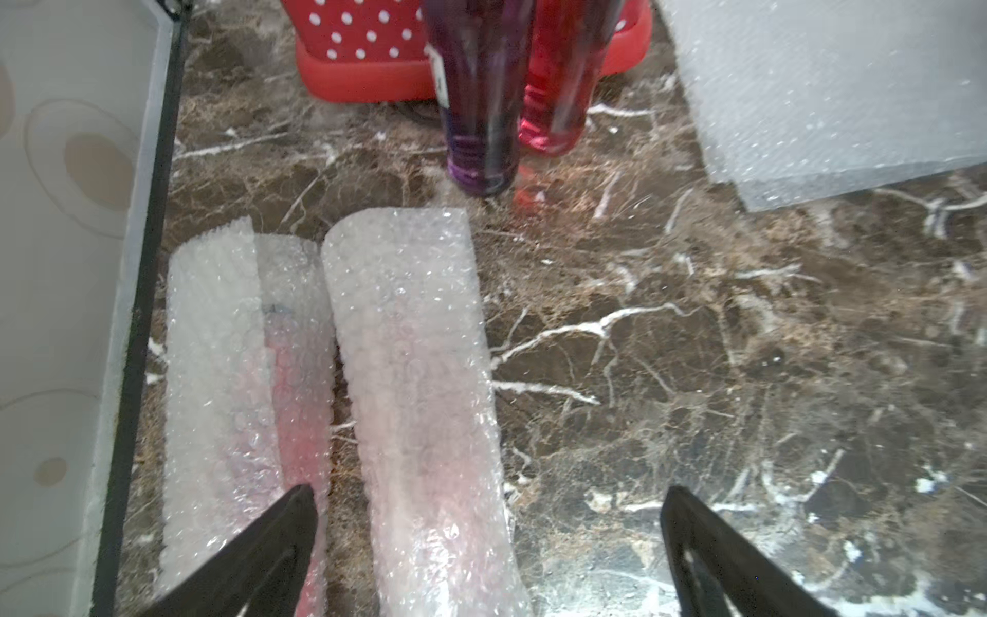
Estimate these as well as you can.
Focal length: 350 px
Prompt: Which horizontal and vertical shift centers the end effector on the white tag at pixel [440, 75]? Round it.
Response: 0.02 m to the left and 0.11 m up in the gripper frame.

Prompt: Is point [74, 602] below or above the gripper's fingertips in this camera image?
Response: In the camera image, point [74, 602] is below the gripper's fingertips.

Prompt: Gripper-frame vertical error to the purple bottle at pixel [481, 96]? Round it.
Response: Move 0.10 m up.

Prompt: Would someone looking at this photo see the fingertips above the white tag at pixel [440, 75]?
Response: No.

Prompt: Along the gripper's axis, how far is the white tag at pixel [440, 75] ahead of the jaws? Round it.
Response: Looks like 0.14 m.

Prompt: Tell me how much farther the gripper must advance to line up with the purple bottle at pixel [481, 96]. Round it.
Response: Approximately 0.15 m.

